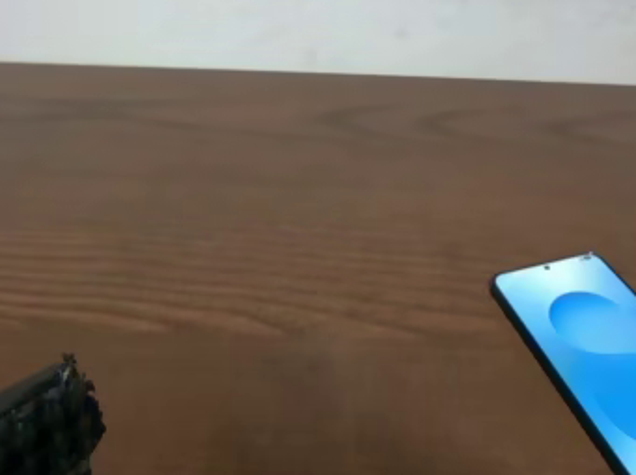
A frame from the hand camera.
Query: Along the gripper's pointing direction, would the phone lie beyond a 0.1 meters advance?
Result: yes
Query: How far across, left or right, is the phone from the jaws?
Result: It comes to 0.115 meters to the right.
